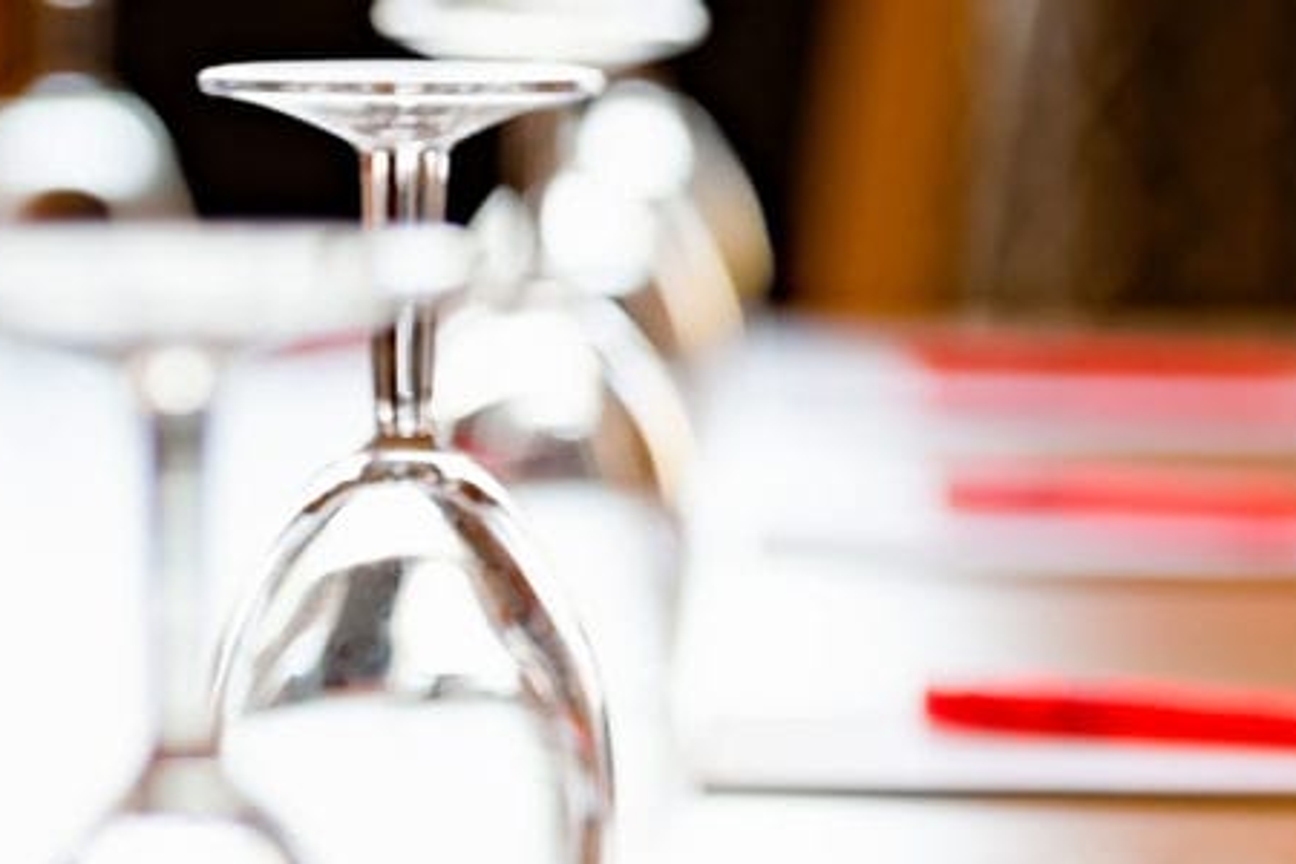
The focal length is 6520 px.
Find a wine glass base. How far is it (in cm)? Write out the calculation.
Position in the image: (401, 93)
Edge pixels: (203, 90), (591, 93)
Span in pixels = √((591 − 203)² + (93 − 90)²) = 388 px
Physical span ≈ 6.0 cm
Distance from the camera = focal length × physical span / span in pixels = 6520 × 6.0 / 388 = 100.8 cm
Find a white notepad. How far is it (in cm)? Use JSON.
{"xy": [1205, 770], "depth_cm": 127.3}
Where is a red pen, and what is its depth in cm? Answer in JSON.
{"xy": [1196, 715], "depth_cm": 130.7}
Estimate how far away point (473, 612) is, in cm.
106.5
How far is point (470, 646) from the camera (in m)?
1.066
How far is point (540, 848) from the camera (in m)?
1.067
